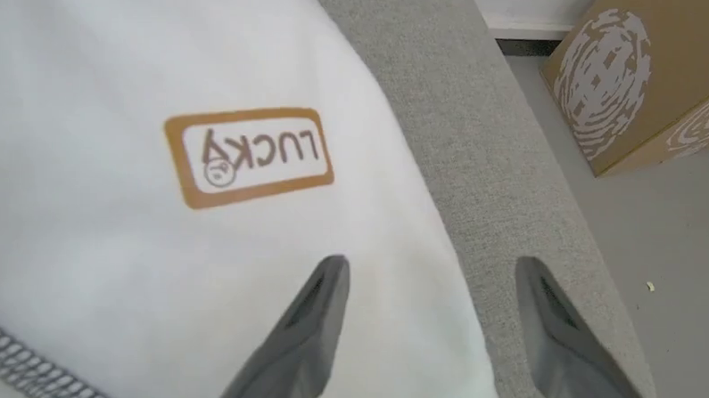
Which is nearer to the camera, would you say: the spot at pixel [534, 215] or the spot at pixel [560, 115]? spot at pixel [534, 215]
What's the depth to the spot at pixel [436, 85]? In millimeters, please. Roughly is fine. Number only. 230
Estimate depth: the spot at pixel [515, 165]. In millimeters, please. Roughly is fine. Number only. 224
I'd like the distance from the camera to the spot at pixel [627, 128]. In millimeters, please. Roughly is fine. Number only. 667
Less than 1000 mm from the camera: is that where the spot at pixel [511, 34] is? Yes.
Under 1000 mm from the camera, the spot at pixel [679, 89]? Yes.
If you measured straight from the spot at pixel [436, 85] to the spot at pixel [534, 215] with a ruler, what would you get? In millimeters, please. Roughly is fine. Number only. 85
